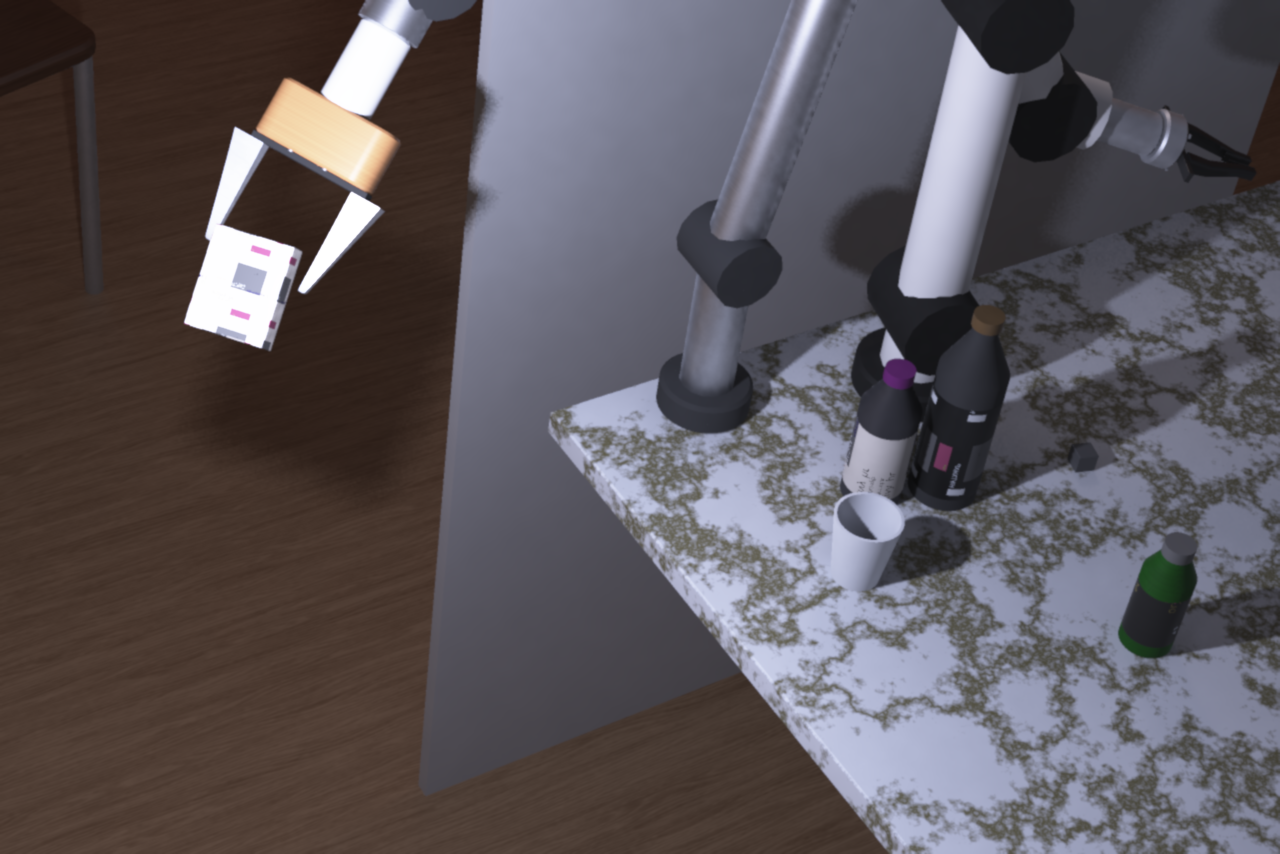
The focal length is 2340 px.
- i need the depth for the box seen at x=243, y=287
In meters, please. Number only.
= 1.97
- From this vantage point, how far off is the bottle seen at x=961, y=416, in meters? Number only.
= 2.24
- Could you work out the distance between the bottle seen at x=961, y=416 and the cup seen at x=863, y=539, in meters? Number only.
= 0.17
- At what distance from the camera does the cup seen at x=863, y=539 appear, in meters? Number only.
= 2.16
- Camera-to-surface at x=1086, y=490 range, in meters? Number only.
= 2.37
